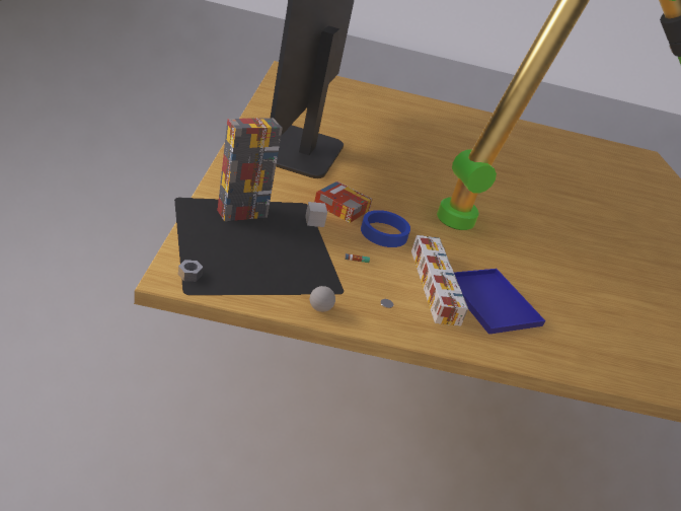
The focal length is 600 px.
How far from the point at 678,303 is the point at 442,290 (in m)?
0.538

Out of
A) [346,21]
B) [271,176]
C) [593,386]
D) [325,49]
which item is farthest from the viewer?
[346,21]

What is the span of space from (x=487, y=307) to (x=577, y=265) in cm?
30.7

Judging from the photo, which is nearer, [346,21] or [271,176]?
[271,176]

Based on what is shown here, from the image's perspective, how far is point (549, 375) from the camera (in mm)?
920

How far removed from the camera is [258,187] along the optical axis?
1.065 m

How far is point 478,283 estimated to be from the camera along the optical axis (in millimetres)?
1081

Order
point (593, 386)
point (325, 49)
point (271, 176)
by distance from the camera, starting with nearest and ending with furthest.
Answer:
point (593, 386), point (271, 176), point (325, 49)

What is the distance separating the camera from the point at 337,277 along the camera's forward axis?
1010 millimetres

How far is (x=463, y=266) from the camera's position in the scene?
3.687 ft

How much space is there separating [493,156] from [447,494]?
931 millimetres

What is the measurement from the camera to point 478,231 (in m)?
1.246

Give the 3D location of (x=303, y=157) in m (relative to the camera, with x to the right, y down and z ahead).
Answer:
(-0.082, -0.218, 1.332)

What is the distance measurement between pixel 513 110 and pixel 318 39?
410mm

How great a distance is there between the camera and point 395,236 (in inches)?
43.76

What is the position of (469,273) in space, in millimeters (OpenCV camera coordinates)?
(236, 32, 1092)

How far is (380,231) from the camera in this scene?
111.5 centimetres

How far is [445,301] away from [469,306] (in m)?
0.079

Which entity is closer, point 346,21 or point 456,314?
point 456,314

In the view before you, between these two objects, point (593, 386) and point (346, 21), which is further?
point (346, 21)

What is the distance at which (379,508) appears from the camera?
1514 mm

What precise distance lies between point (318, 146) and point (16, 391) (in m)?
1.020

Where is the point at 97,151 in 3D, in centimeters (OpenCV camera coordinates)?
(-108.4, -46.4, 266.8)
